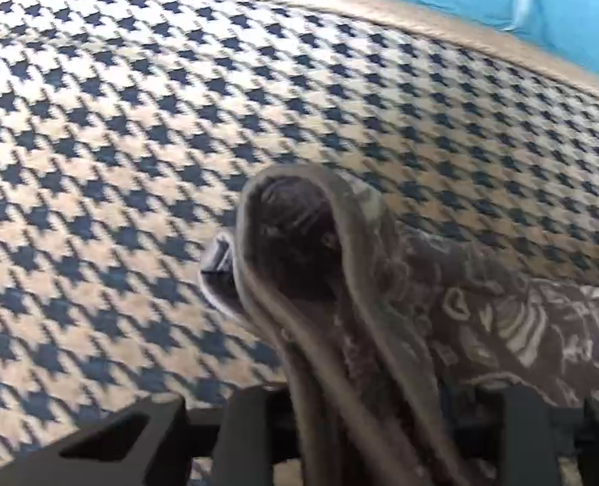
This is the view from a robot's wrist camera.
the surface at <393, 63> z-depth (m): 0.347
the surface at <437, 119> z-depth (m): 0.329
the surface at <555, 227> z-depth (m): 0.309
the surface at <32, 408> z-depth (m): 0.183
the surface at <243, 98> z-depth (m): 0.296
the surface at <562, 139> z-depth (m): 0.358
